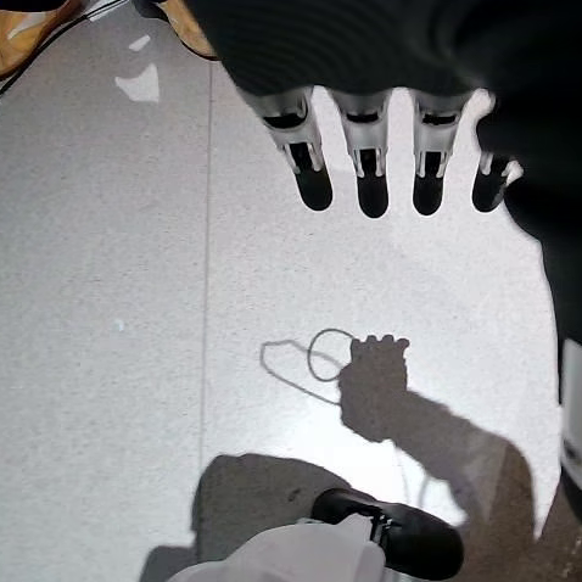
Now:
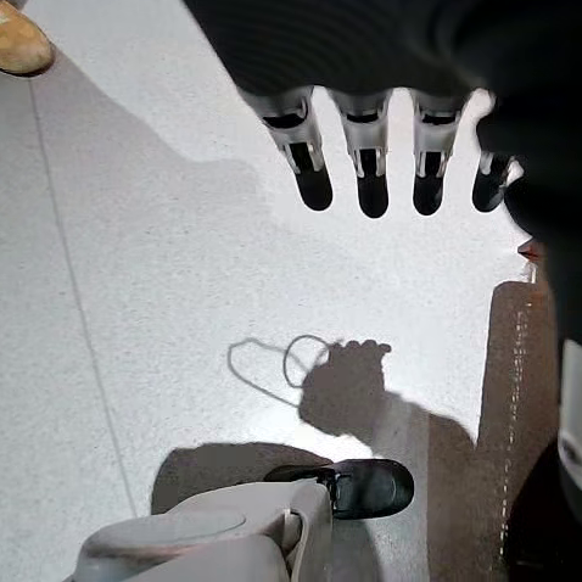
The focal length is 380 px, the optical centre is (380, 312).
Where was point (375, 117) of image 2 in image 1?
on the gripper
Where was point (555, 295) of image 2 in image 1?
on the gripper
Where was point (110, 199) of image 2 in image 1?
[254, 188]
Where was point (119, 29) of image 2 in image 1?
hidden
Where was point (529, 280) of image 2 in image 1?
out of view
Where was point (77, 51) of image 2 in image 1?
hidden
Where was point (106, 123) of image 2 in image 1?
hidden
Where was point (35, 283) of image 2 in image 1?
[174, 249]
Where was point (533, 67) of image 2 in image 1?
on the gripper
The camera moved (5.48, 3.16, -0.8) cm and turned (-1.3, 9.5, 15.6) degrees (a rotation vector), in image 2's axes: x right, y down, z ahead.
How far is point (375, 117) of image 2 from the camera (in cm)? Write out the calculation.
Match in image 1: it moves with the camera, so can't triangulate
Estimated depth: about 15.0 cm
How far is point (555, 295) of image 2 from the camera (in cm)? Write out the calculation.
Match in image 1: it moves with the camera, so can't triangulate
Estimated depth: about 7.7 cm
